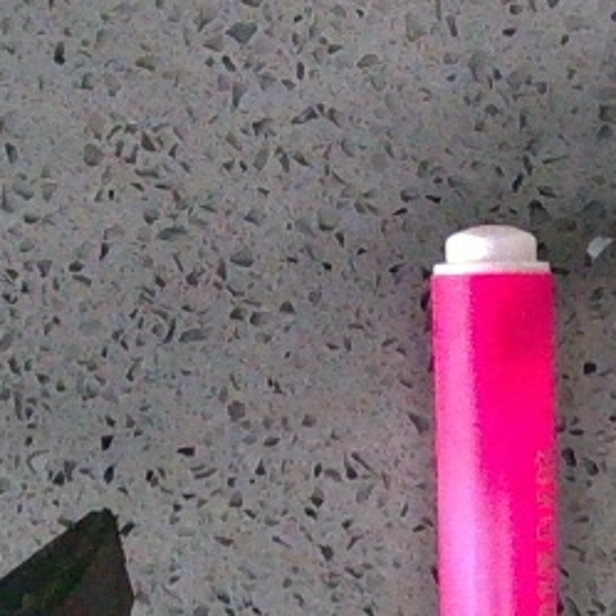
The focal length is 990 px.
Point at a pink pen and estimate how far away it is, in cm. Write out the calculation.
Position in the image: (493, 285)
Edge pixels: (441, 567), (554, 565)
Size in the image = √((554 − 441)² + (567 − 565)²) = 113 px
True size ≈ 1.5 cm
Distance = focal length × true size / size in the image = 990 × 1.5 / 113 = 13.1 cm
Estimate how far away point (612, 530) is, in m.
0.133
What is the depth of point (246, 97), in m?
0.137
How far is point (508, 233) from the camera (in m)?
0.125
